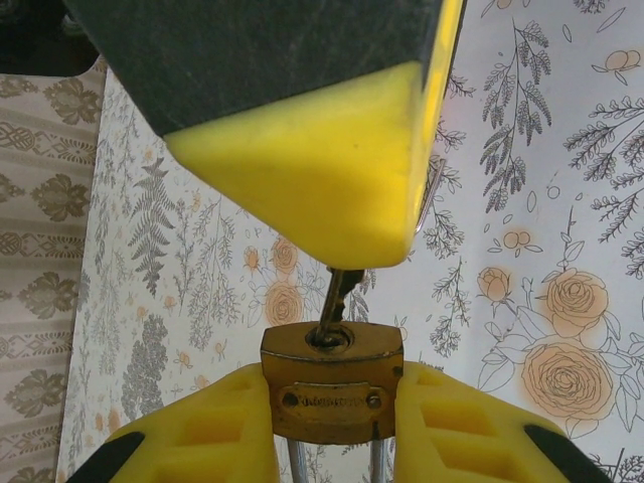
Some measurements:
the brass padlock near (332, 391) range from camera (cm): 7.7
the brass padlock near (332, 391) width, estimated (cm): 2.7
